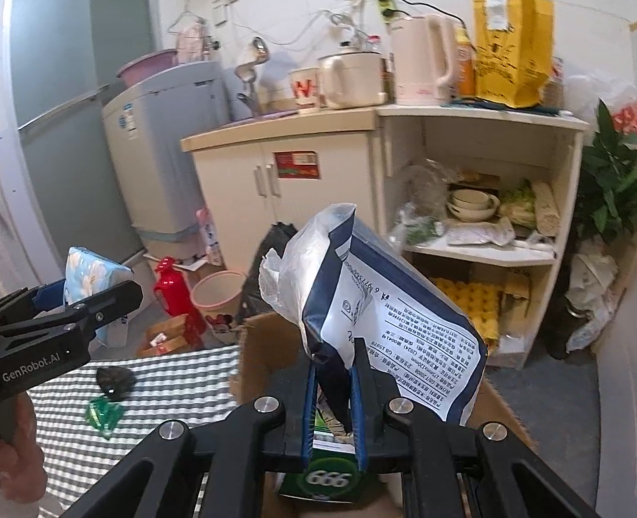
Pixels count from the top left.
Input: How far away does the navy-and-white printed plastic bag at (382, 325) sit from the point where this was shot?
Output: 12.5 cm
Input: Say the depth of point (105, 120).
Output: 106.6 cm
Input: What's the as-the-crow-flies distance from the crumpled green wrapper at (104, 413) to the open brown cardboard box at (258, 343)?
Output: 28.9 cm
